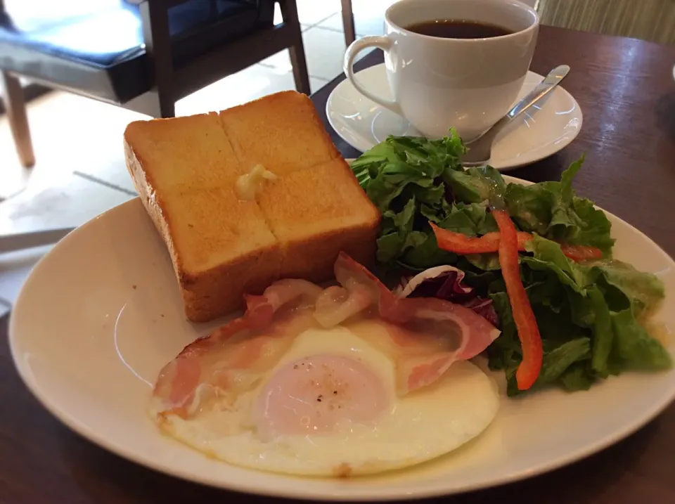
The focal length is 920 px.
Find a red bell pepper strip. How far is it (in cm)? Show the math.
Pixel: (519, 302)
Edge pixels: (502, 211), (533, 384)
Apparent size = √((533 − 502)² + (384 − 211)²) = 176 px
Real size ≈ 6.3 cm
Distance = focal length × real size / apparent size = 920 × 6.3 / 176 = 32.9 cm
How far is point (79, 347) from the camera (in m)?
0.33
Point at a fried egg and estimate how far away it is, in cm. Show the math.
Pixel: (337, 410)
Edge pixels: (160, 422), (498, 399)
Apparent size = √((498 − 160)² + (422 − 399)²) = 339 px
Real size ≈ 11.6 cm
Distance = focal length × real size / apparent size = 920 × 11.6 / 339 = 31.5 cm
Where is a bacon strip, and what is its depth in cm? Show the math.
Pixel: (323, 307)
Edge pixels: (162, 369), (483, 318)
Apparent size = √((483 − 162)² + (369 − 318)²) = 325 px
Real size ≈ 12.0 cm
Distance = focal length × real size / apparent size = 920 × 12.0 / 325 = 34.0 cm
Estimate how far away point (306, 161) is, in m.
0.40
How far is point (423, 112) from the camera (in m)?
0.43
